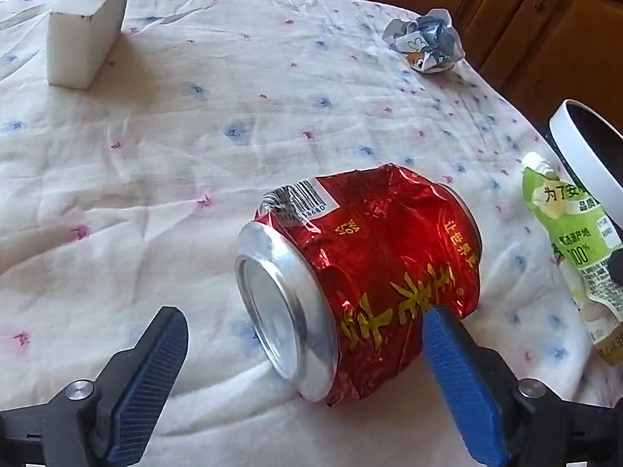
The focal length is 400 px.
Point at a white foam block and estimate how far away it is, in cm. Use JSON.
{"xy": [88, 30], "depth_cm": 19.0}
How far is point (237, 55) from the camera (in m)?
0.288
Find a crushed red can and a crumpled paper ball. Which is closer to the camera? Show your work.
Crushed red can: pixel (363, 283), depth ≈ 12.4 cm
Crumpled paper ball: pixel (426, 40), depth ≈ 34.2 cm
Comparison: 12.4 < 34.2
Closer: crushed red can
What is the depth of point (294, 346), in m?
0.127
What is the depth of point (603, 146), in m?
0.419
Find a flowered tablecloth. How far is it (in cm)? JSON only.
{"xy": [47, 188], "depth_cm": 17.4}
